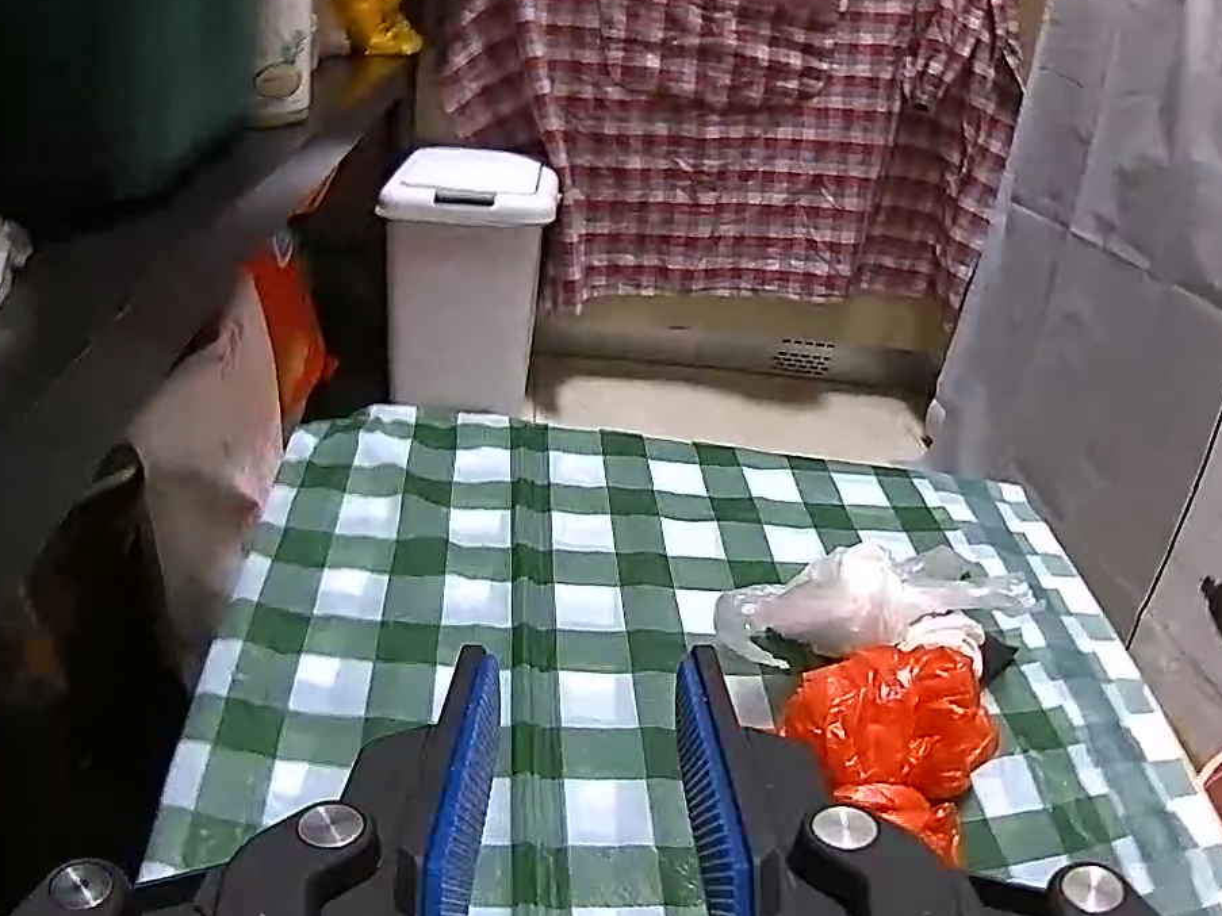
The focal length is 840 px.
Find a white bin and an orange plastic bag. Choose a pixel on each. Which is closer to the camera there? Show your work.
White bin: at (466, 217), depth ~ 84.6 cm
Orange plastic bag: at (887, 717), depth ~ 27.8 cm
Compare the depths: 27.8 < 84.6
Closer to the camera: orange plastic bag
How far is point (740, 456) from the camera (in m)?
0.533
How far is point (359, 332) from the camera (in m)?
1.057
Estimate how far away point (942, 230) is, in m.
1.118
